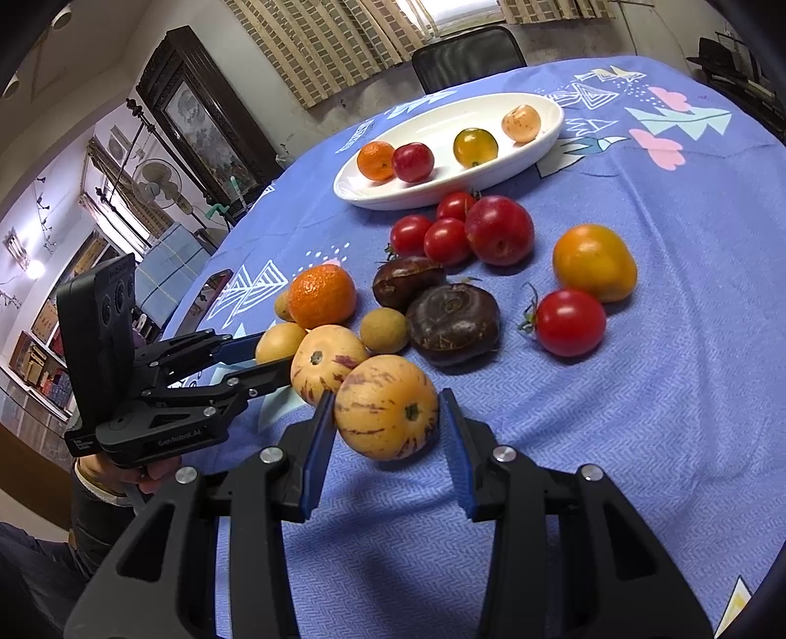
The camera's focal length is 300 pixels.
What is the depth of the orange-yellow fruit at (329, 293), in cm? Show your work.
True size: about 4.5 cm
Opposite edges: (287, 302), (355, 289)
Size in pixels = sqrt((355 - 287)^2 + (302 - 289)^2) = 69 px
Depth = focal length * true size / size in pixels = 300 * 4.5 / 69 = 19.6 cm
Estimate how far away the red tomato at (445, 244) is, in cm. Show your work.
True size: about 2.9 cm
Opposite edges: (439, 219), (451, 265)
Size in pixels = sqrt((451 - 439)^2 + (265 - 219)^2) = 48 px
Depth = focal length * true size / size in pixels = 300 * 2.9 / 48 = 18.1 cm
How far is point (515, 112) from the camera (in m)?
0.21
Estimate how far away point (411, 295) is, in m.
0.15
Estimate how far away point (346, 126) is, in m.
1.32
